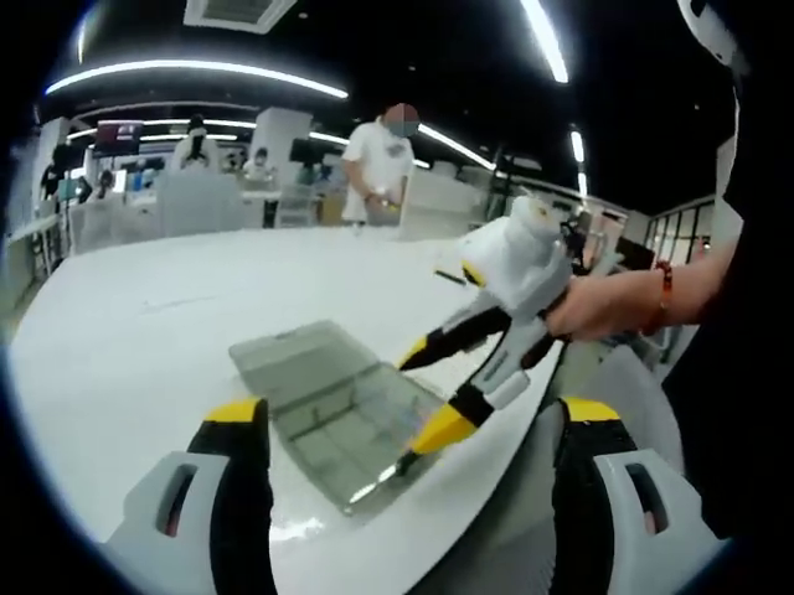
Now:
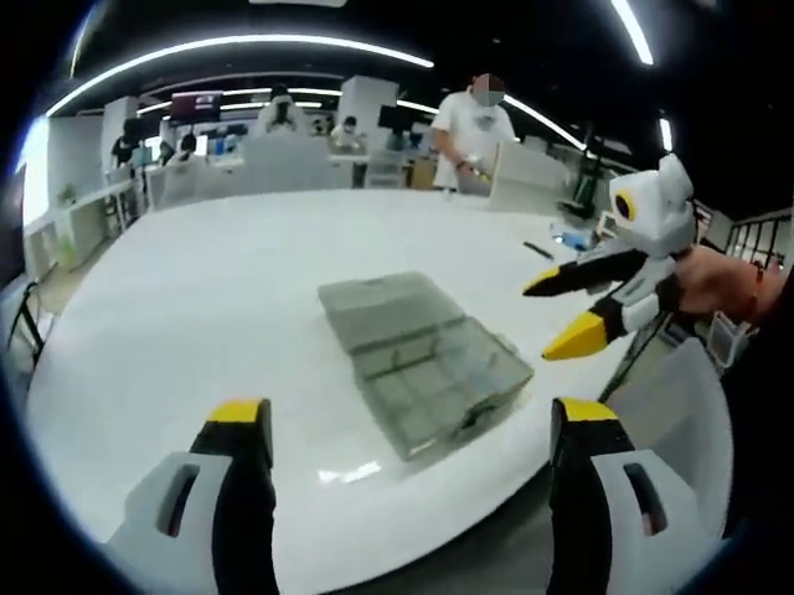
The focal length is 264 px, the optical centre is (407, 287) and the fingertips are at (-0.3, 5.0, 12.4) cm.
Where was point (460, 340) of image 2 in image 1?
[378, 387]
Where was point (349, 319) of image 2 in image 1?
[263, 378]
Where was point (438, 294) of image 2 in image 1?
[350, 343]
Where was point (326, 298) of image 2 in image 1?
[239, 357]
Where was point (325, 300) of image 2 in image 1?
[238, 359]
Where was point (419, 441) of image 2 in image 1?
[354, 497]
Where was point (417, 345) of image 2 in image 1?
[336, 397]
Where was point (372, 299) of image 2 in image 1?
[285, 354]
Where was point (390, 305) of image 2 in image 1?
[303, 359]
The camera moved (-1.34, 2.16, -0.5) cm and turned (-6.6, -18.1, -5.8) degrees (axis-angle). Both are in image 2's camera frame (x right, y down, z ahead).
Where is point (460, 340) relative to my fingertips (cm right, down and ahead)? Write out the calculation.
Same point in image 1: (378, 387)
Lens distortion: too large to triangulate
Estimated depth ≈ 33.9 cm
Right of the camera ≈ 7.0 cm
Down from the camera ≈ 7.0 cm
Offset = (right, down, depth) - fingertips = (7.0, 7.0, 33.9) - (-0.3, 5.0, 12.4) = (7.3, 2.0, 21.5) cm
Between the fingers? no
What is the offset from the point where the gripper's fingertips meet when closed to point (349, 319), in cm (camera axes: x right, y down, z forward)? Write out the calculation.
Same point in image 1: (263, 378)
Lens distortion: too large to triangulate
Estimated depth ≈ 31.4 cm
Right of the camera ≈ -7.1 cm
Down from the camera ≈ 3.8 cm
Offset = (right, down, depth) - fingertips = (-7.1, 3.8, 31.4) - (-0.3, 5.0, 12.4) = (-6.8, -1.2, 19.0) cm
Between the fingers? no
